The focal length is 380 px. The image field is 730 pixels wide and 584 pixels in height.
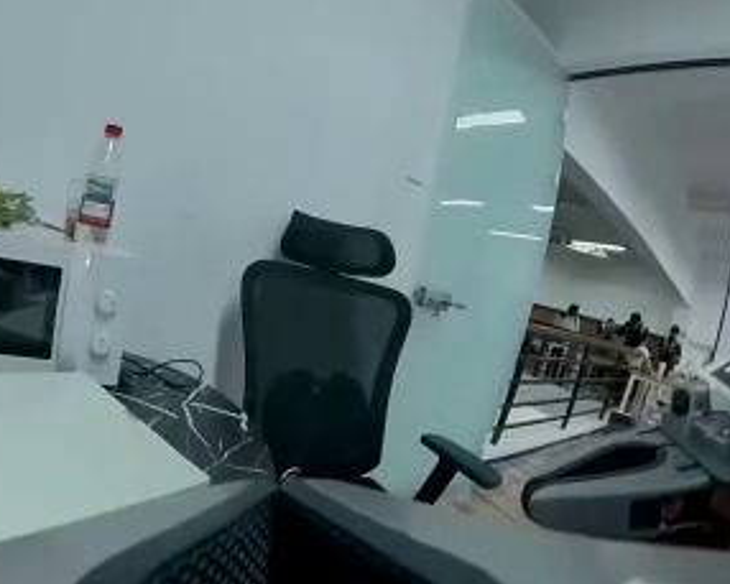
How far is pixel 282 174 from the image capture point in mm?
1105

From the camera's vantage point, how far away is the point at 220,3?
88.2cm

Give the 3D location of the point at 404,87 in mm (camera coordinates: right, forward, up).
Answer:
(164, 1339, 745)

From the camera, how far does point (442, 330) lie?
164.6cm

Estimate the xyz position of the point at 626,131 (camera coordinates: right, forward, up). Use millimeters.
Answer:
(2373, 3110, 1401)

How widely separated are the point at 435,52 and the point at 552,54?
3.156 ft

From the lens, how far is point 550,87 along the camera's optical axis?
6.206 ft

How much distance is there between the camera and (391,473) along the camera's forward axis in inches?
64.95

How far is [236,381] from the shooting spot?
1130 mm

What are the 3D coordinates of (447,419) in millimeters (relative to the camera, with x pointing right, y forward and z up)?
(403, 1798, -600)

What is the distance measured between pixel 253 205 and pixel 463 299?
101.8cm

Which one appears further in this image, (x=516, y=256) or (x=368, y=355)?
(x=516, y=256)

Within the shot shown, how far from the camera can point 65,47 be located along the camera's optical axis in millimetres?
663

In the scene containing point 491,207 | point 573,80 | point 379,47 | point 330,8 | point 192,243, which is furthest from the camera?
point 573,80

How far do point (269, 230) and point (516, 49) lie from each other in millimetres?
1564

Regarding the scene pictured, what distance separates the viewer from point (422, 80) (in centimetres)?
138.9

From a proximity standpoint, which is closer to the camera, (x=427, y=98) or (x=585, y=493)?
(x=585, y=493)

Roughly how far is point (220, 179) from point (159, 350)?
0.515 metres

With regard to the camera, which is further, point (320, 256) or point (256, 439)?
point (320, 256)

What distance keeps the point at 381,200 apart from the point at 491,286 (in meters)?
0.743

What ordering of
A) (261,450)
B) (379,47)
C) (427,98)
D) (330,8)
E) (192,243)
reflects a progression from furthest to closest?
(427,98) → (379,47) → (330,8) → (192,243) → (261,450)

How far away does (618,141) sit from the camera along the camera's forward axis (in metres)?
3.160

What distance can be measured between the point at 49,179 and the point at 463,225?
147.8 centimetres
